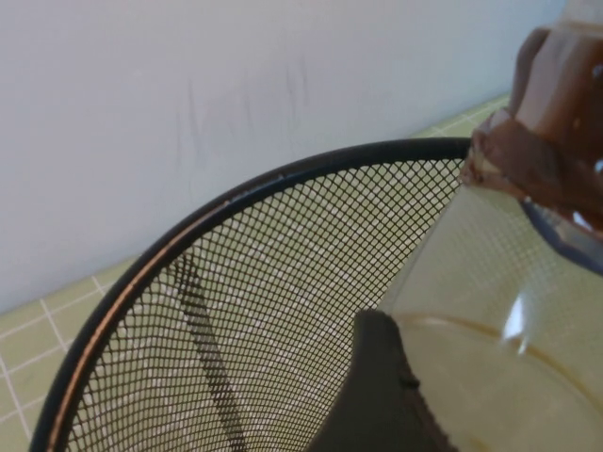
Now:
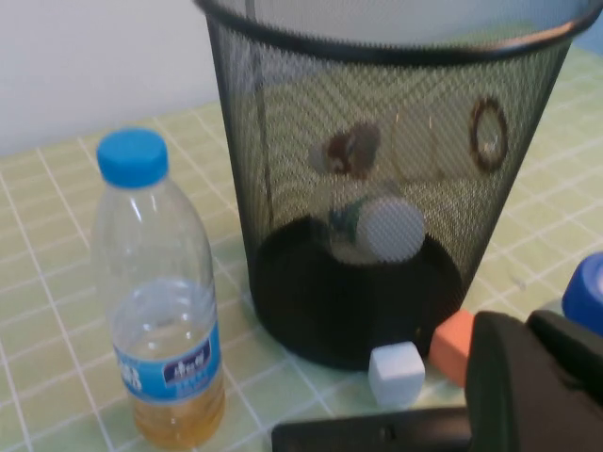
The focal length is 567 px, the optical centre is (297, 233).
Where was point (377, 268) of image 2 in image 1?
out of view
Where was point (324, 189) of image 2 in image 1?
out of view
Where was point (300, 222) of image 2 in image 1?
out of view
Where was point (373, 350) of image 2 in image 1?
out of view
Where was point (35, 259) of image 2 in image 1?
out of view
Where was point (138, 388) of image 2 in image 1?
out of view
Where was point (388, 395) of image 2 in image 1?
out of view
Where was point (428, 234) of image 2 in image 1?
out of view
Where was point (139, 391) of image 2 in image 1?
out of view
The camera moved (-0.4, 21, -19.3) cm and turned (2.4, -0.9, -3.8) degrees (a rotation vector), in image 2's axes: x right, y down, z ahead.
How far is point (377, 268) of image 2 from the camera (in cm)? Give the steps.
In image 1: out of view, so can't triangulate
Depth by eye ≈ 35.9 cm
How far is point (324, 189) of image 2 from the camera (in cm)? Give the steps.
In image 1: out of view, so can't triangulate
Depth by eye ≈ 31.8 cm
